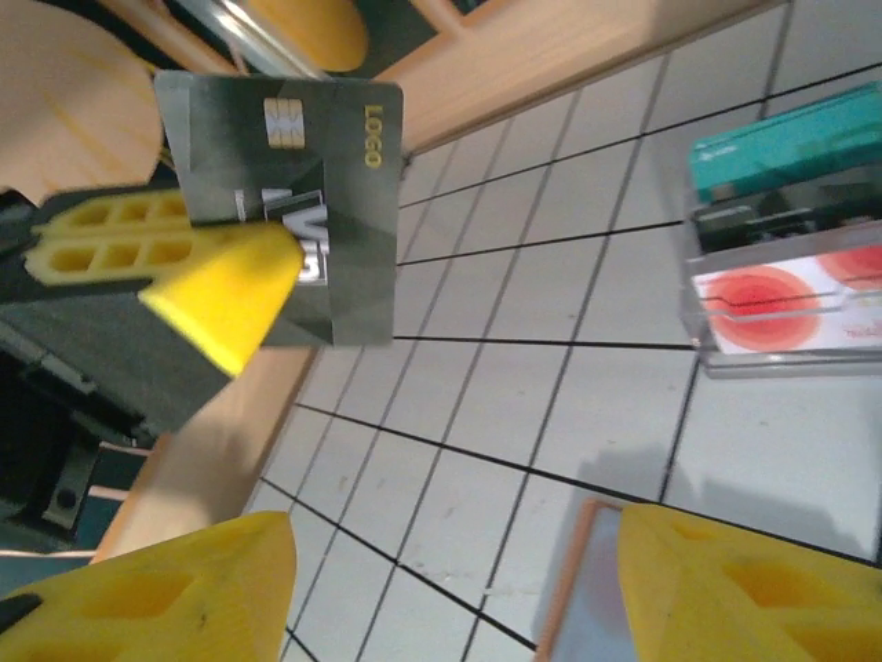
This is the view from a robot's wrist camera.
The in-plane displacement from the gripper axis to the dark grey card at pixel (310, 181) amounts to 4 centimeters to the left and 5 centimeters up.
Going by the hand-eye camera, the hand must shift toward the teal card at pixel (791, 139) up.
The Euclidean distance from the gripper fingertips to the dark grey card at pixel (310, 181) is 9 centimeters.
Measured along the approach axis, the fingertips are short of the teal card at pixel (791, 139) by 23 centimeters.
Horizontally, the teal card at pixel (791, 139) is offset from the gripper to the right.
